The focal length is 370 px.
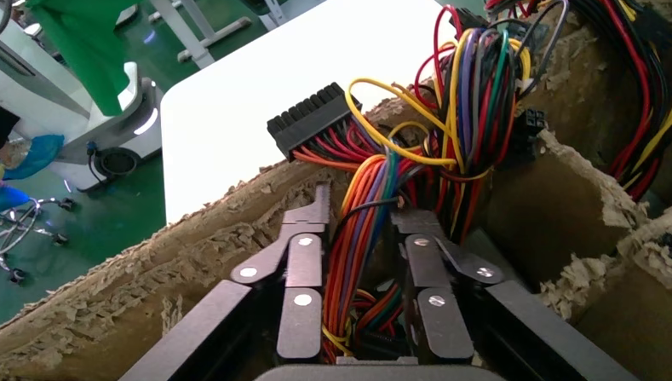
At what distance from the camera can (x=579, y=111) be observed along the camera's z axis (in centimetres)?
21.0

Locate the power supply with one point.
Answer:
[377, 343]

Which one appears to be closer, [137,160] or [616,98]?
[616,98]

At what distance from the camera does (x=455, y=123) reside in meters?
0.142

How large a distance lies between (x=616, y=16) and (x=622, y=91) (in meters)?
0.052

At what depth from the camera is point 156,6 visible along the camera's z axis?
44.78 inches

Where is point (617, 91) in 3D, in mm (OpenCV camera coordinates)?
(152, -54, 200)

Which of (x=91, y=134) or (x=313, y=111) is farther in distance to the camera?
(x=91, y=134)

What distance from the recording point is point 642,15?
0.534 ft

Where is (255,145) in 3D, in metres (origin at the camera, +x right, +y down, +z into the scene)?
(-0.136, -0.076, 0.628)

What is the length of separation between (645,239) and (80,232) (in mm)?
2118

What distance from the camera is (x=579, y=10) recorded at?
172 millimetres

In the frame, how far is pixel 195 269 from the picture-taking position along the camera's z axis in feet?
0.632

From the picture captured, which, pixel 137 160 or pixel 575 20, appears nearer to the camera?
pixel 575 20

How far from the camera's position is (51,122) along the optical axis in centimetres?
154.9

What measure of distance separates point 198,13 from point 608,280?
2.356m

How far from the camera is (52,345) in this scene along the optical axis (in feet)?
0.626

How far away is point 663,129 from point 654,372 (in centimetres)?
10.6
